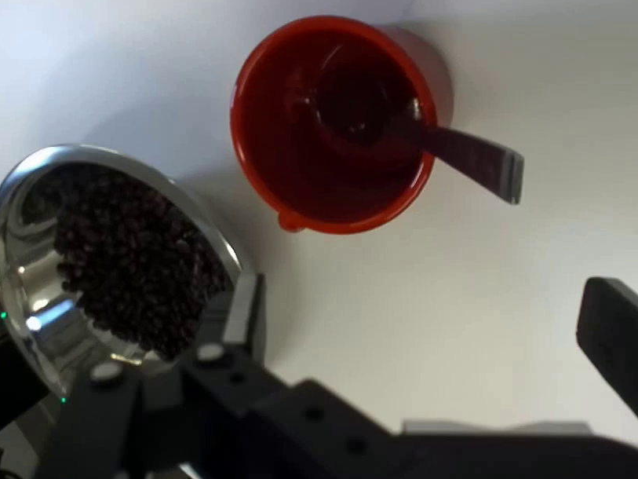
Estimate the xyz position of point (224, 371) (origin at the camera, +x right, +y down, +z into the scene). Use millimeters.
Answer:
(-18, 25, 109)

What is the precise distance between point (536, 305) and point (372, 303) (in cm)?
9.6

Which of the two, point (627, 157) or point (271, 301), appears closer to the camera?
point (627, 157)

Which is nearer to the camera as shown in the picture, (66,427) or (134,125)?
(66,427)

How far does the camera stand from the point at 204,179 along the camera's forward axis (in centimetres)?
37.4

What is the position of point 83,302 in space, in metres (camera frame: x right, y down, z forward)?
(-0.166, 0.044, 0.405)

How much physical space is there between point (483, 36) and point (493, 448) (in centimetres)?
23.6

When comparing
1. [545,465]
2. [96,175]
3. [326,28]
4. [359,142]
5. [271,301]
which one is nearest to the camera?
[545,465]

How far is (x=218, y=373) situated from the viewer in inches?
4.27

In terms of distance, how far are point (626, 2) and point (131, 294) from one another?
0.333 metres

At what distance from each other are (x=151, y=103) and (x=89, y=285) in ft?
0.437

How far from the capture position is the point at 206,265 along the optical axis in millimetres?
366

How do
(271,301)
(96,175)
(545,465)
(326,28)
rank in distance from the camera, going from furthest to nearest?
1. (271,301)
2. (96,175)
3. (326,28)
4. (545,465)

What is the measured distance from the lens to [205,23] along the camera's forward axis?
33.3cm

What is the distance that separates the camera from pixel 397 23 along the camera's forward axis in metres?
0.294

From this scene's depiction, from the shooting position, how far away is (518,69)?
0.282 m

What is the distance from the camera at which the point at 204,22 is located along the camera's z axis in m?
0.334

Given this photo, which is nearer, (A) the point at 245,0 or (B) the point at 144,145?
(A) the point at 245,0

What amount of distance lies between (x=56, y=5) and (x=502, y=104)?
11.27 inches

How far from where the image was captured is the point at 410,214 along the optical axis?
0.332 meters

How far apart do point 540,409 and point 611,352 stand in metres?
0.223

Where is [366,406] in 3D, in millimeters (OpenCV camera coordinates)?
(32, 114, 398)

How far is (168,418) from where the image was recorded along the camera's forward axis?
10.9 centimetres
